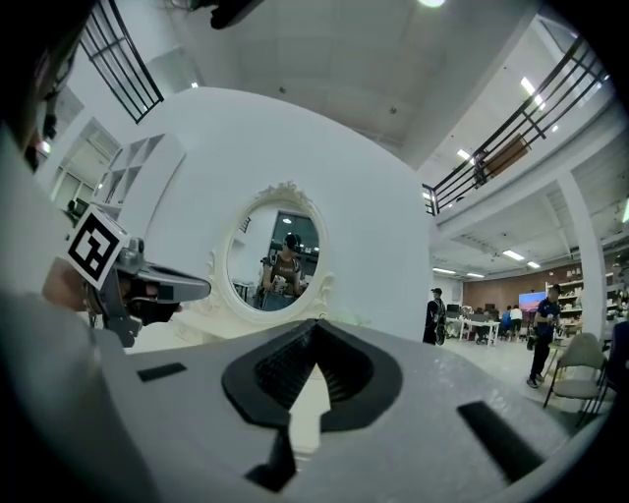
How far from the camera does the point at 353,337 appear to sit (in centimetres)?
7.8

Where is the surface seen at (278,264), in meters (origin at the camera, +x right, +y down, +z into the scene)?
(-0.190, 0.090, 0.723)

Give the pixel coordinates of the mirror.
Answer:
[279,260]

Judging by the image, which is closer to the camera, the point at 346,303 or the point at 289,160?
the point at 346,303

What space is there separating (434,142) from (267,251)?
4757mm

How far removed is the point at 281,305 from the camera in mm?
664

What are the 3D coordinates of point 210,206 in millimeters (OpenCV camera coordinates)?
(-590, -223, 707)

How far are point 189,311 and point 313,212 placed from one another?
2.690 feet

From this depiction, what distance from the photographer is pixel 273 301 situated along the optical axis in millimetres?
672

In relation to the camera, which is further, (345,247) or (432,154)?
(432,154)

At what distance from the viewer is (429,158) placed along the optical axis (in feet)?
10.995

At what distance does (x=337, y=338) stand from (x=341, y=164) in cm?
98.1

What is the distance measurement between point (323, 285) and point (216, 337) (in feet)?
1.740

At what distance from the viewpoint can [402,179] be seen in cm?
91.2

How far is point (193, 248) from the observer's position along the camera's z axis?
64.5 cm

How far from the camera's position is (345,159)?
0.878 meters

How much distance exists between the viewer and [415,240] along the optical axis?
80.1 cm
